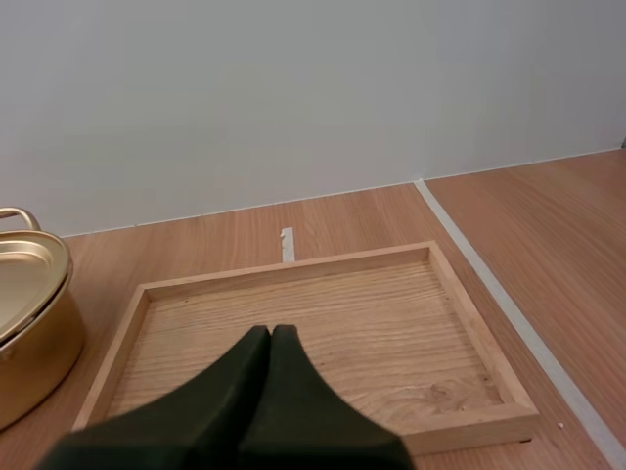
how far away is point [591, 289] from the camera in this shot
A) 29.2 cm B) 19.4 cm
A
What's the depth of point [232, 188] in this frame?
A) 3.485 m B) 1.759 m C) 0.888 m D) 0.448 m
D
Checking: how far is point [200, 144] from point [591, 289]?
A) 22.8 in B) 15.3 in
B
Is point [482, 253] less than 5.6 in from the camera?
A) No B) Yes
A
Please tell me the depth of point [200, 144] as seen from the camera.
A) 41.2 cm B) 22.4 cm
A
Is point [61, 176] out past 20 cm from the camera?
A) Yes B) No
A
